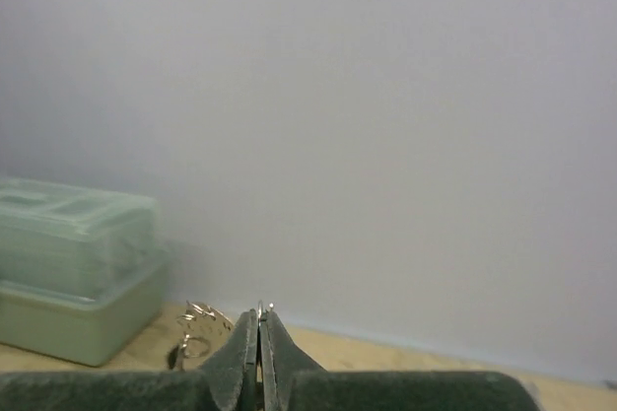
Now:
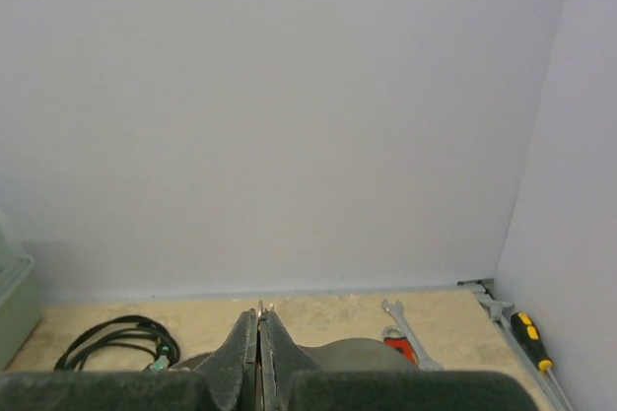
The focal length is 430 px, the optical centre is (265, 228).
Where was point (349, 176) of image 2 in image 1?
[495, 235]
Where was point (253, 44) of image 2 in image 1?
[422, 89]
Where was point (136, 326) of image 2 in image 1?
hidden
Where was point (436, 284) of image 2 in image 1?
[578, 378]
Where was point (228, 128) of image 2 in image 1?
[378, 165]
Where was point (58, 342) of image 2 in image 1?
[171, 335]
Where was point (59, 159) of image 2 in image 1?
[216, 168]
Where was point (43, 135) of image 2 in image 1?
[209, 145]
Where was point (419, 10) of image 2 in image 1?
[605, 74]
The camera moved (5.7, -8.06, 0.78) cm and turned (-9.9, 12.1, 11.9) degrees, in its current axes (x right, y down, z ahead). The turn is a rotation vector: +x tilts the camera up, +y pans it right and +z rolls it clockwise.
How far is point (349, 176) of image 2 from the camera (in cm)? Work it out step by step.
In image 1: (495, 235)
Lens distortion: small
Corrected for the turn = (495, 235) rotated by (9.9, -12.1, -11.9) degrees = (382, 127)
Shift in y = 127 - 176 = -49 px
Pixels from centre = 127 - 228 = -101 px
Depth = (focal length * move down - pixels from centre * move ahead) / shift = (430 * (-8.06) - (-101) * 0.78) / (-49) = (-3465.8 - (-78.78)) / (-49) = -3387.02 / (-49) = 69.1 cm
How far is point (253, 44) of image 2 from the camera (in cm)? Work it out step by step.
In image 1: (422, 89)
Lens distortion: small
Corrected for the turn = (422, 89) rotated by (9.9, -12.1, -11.9) degrees = (294, -11)
Shift in y = -11 - 44 = -55 px
Pixels from centre = -11 - 228 = -239 px
Depth = (focal length * move down - pixels from centre * move ahead) / shift = (430 * (-8.06) - (-239) * 0.78) / (-55) = (-3465.8 - (-186.42)) / (-55) = -3279.38 / (-55) = 59.6 cm
